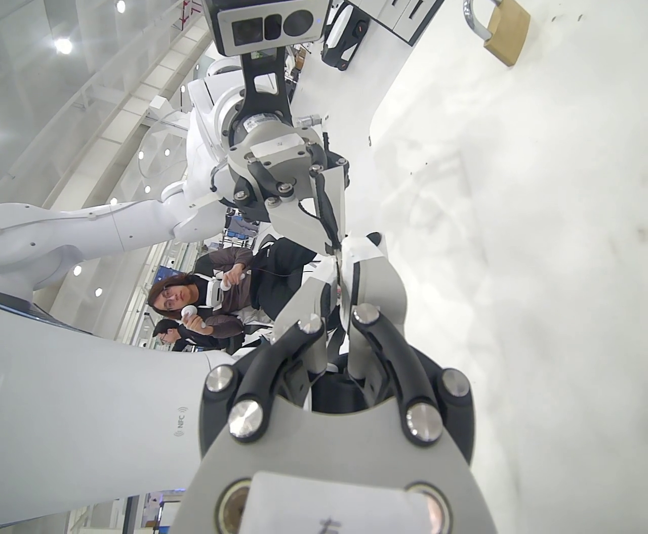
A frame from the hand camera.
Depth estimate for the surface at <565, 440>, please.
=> about 11.4 cm
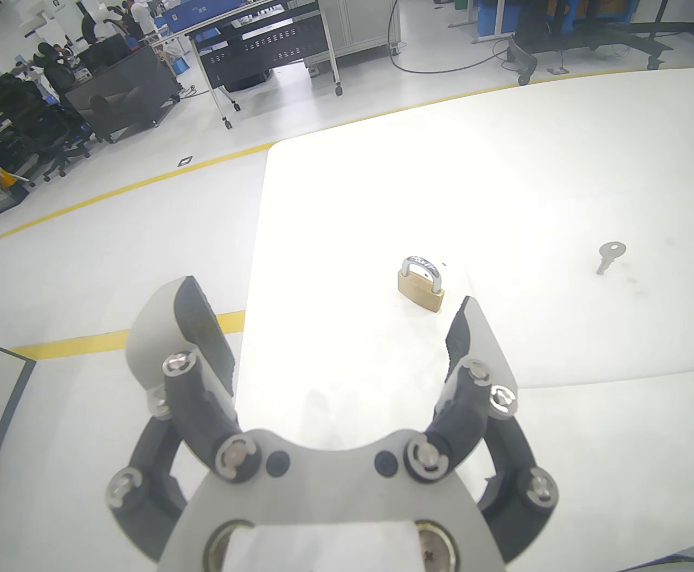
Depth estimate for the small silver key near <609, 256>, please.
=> about 22.3 cm
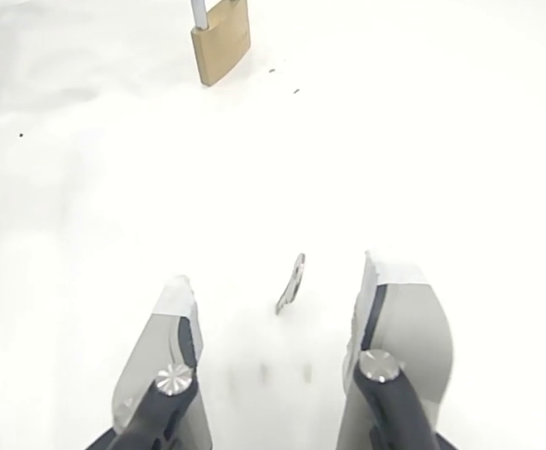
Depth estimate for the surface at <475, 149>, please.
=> about 21.4 cm
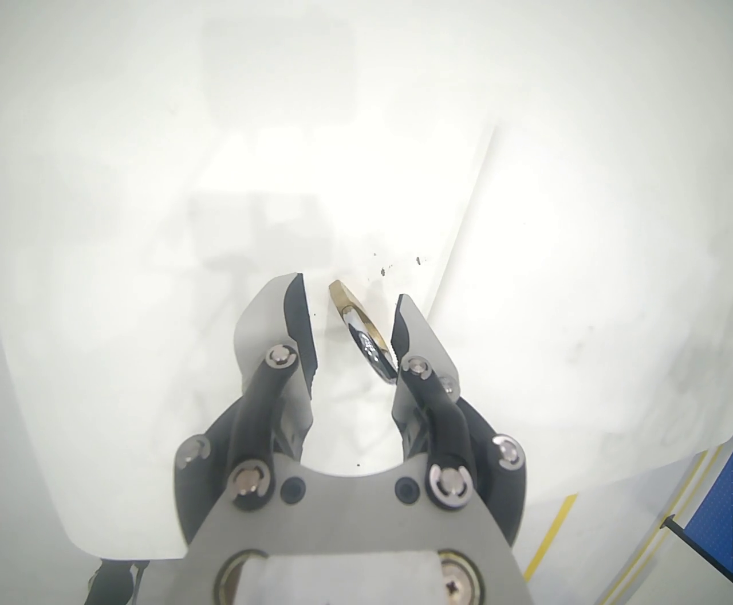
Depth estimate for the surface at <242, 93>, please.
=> about 11.8 cm
